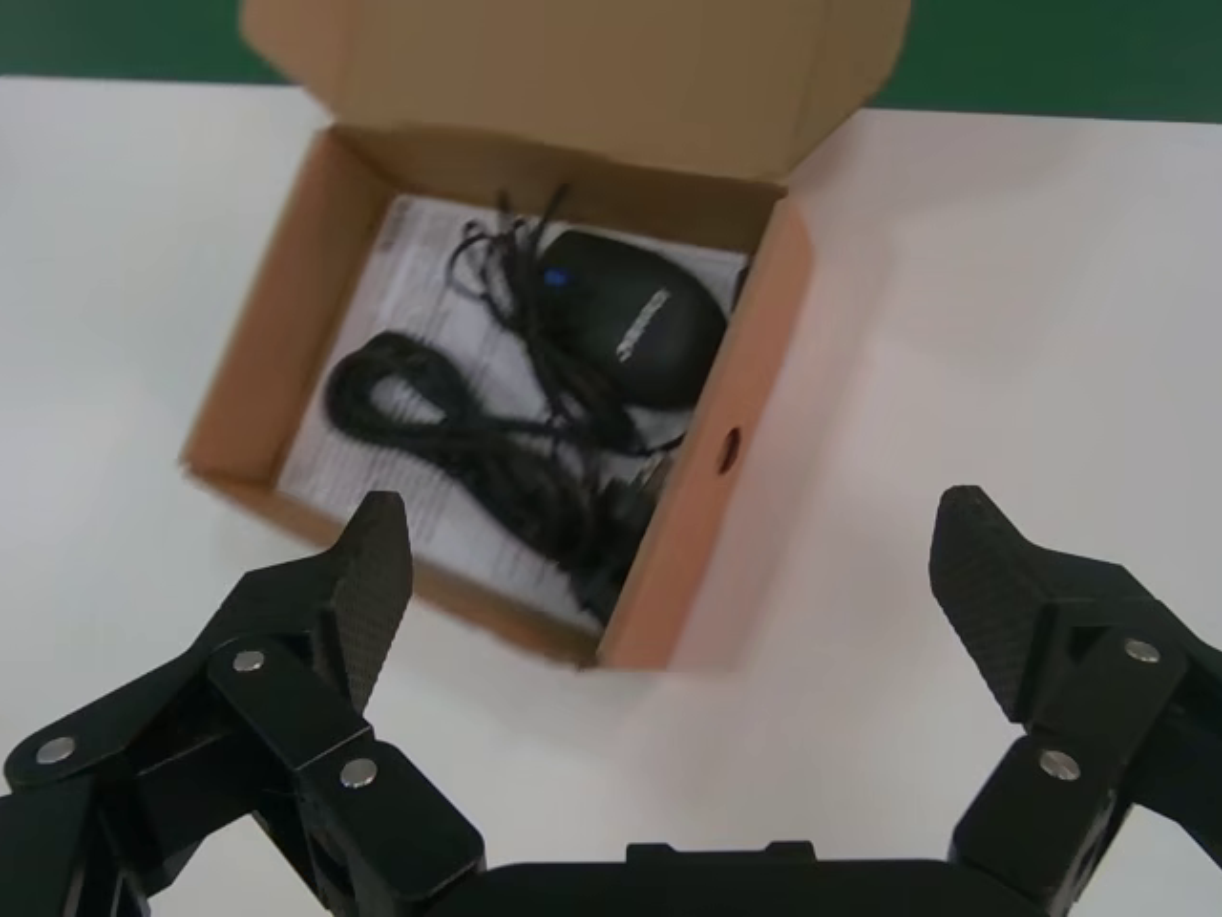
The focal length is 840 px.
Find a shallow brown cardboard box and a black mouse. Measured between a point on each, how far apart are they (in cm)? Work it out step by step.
Shallow brown cardboard box: at (657, 104), depth ≈ 32.3 cm
Black mouse: at (634, 314), depth ≈ 34.5 cm
Offset across the image ≈ 7.9 cm
Depth offset = 34.5 - 32.3 = 2.2 cm
Total distance = √(offset across the image² + depth offset²) = √(7.9² + 2.2²) = 8.2 cm
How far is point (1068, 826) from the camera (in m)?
0.072
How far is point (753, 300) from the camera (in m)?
0.298
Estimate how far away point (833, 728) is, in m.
0.307
